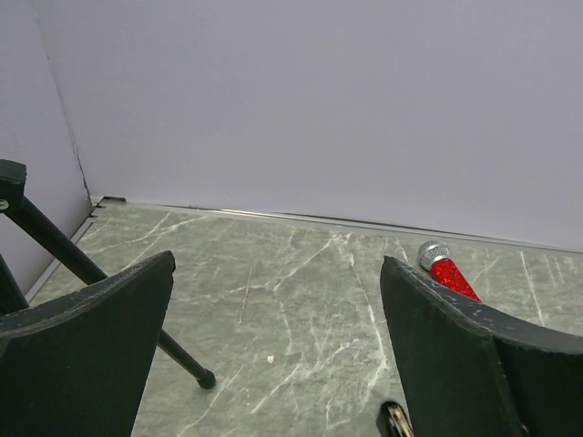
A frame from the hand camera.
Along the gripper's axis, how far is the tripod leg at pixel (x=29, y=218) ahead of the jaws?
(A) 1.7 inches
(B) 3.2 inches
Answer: (A)
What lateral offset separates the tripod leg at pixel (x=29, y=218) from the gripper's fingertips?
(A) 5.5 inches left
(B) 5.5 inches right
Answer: (A)
